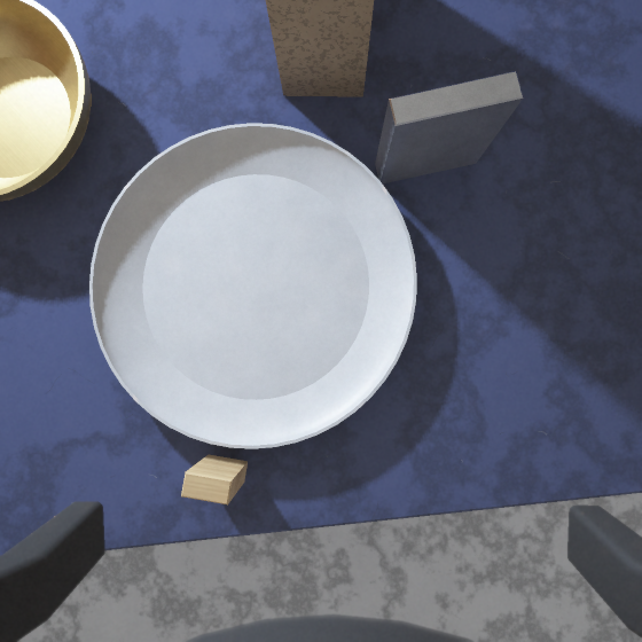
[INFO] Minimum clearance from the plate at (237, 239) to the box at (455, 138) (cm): 0.4 cm
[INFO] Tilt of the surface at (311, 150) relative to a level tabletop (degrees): 30°
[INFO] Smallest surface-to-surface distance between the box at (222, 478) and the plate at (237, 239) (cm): 1.1 cm
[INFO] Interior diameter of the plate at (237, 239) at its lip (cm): 22.3 cm
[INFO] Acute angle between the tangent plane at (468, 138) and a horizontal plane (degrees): 90°
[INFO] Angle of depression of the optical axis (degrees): 85°
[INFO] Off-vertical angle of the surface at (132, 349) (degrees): 68°
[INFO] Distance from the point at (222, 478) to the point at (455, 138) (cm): 25.4 cm
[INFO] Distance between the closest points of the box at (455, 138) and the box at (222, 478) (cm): 22.3 cm
